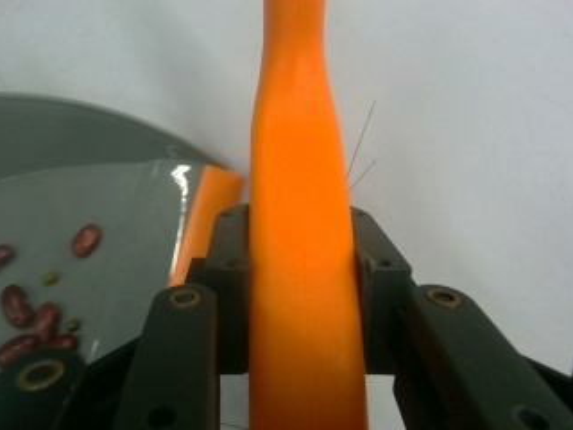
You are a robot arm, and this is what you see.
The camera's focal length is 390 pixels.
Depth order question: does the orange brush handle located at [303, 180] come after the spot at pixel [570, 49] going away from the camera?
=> No
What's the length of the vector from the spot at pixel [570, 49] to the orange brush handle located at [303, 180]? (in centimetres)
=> 17.7 cm
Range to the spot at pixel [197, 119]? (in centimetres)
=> 16.8 cm
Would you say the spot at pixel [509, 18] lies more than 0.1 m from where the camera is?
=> Yes
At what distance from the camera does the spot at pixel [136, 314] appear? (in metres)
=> 0.139 m
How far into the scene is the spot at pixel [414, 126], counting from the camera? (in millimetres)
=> 173 mm
